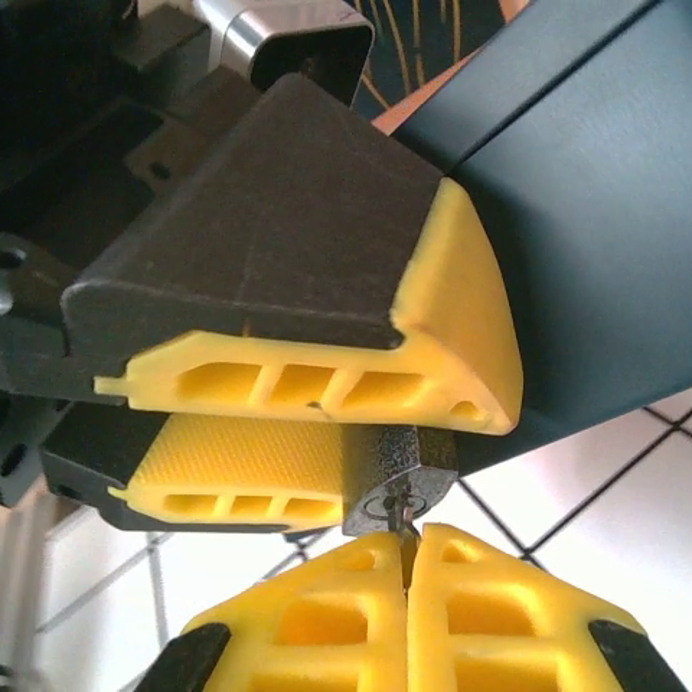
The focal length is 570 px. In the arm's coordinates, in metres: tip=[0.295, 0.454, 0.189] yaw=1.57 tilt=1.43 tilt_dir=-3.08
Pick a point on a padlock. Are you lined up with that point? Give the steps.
Padlock: pixel (394, 475)
Going straight down, the gripper lands at: (402, 562)
Offset right in the image ≈ 0.003 m
Offset up in the image ≈ 0.010 m
Image right, in the arm's axes = (cos(yaw), sin(yaw)) = (cos(1.57), sin(1.57)) = (0.001, 1.000)
Image up, in the arm's axes = (-sin(yaw), cos(yaw)) = (-1.000, 0.001)
Move = offset right × image right + offset up × image up = 0.003 × (0.001, 1.000) + 0.010 × (-1.000, 0.001) = (-0.010, 0.003) m
Target = tip + move = (0.295, 0.454) + (-0.010, 0.003) = (0.285, 0.457) m
Distance to move = √((-0.010)² + 0.003²) = 0.010 m
Lined up (within 0.02 m)? 0.010 < 0.02, so yes
